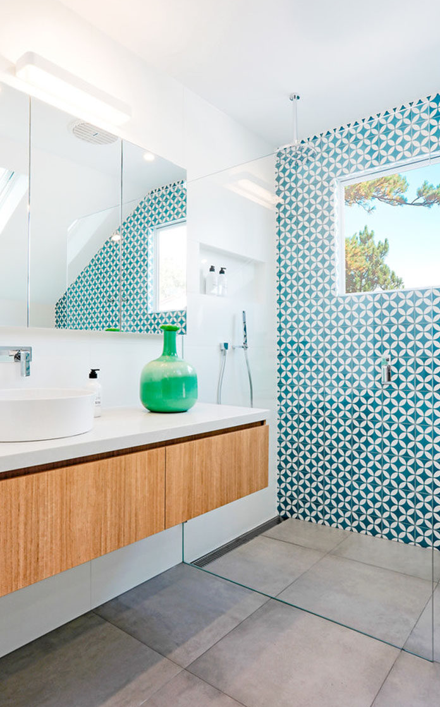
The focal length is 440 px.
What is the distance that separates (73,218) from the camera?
6.41 feet

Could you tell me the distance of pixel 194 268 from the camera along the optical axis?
2.54 metres

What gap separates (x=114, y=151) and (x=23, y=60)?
1.66ft

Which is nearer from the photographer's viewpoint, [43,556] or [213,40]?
[43,556]

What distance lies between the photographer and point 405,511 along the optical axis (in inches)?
77.7

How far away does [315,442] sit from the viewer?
2.39m

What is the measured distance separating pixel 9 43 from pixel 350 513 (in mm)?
2521

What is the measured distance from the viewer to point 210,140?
2.74 meters

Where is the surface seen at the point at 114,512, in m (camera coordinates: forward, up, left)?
(1.37, -0.50, 0.33)

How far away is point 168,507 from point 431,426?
1.17m

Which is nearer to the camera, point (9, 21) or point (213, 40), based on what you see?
point (9, 21)

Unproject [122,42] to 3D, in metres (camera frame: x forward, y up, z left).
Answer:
(2.18, 1.52, 0.48)

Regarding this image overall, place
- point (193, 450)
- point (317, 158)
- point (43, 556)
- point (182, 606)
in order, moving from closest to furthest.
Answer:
point (43, 556) → point (193, 450) → point (182, 606) → point (317, 158)

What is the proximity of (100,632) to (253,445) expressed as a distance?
3.32 feet

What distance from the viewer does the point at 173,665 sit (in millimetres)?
1637

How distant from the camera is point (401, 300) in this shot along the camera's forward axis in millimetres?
2002

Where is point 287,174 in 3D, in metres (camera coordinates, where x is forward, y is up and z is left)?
(2.51, 1.01, -0.38)

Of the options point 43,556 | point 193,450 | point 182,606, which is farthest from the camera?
point 182,606

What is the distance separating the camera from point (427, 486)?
6.31ft

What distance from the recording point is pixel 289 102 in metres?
2.75

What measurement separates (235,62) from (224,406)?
182cm

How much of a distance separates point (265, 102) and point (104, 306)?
170 cm

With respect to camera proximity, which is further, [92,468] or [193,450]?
[193,450]
